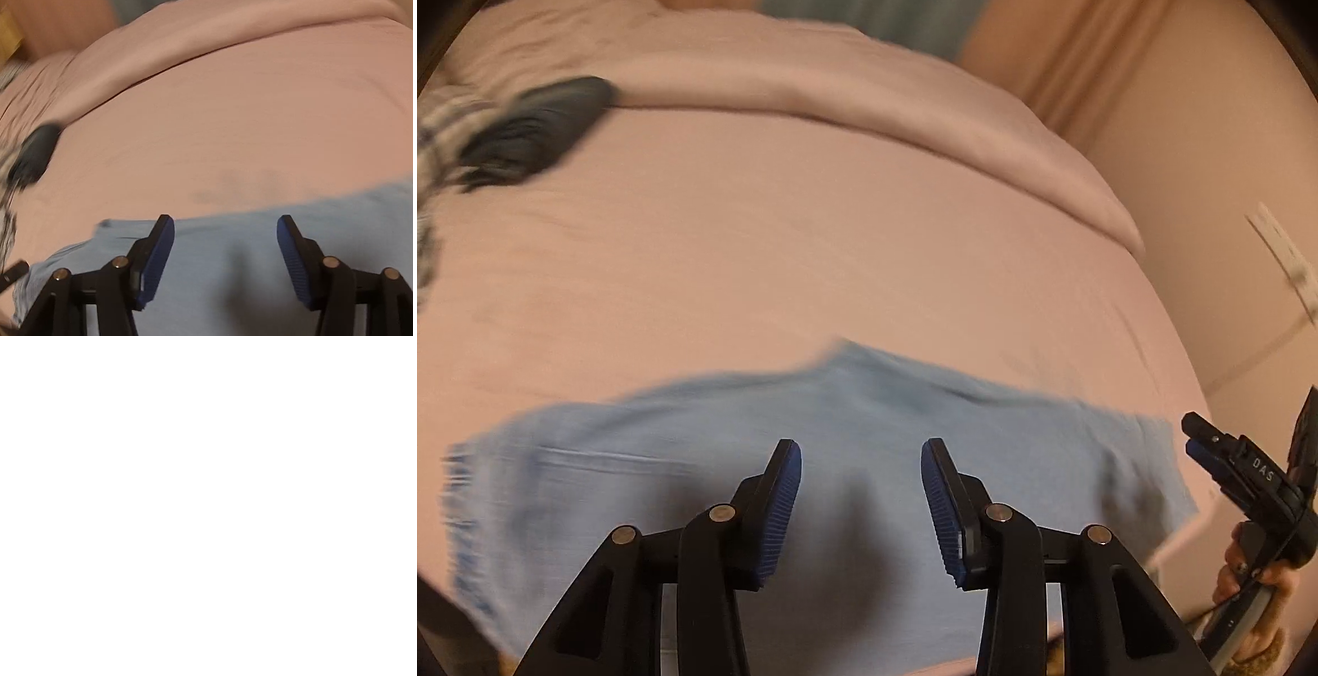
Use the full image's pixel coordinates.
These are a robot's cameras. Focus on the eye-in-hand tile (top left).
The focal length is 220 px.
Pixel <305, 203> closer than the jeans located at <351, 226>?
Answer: No.
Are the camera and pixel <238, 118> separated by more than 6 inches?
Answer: Yes.
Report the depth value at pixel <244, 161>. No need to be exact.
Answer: The camera is 27 centimeters from pixel <244, 161>.
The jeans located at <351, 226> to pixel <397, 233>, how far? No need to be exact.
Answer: Approximately 5 centimeters.
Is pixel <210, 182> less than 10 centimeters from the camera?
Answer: No.
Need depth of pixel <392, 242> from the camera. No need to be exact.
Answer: Depth: 14 centimeters.
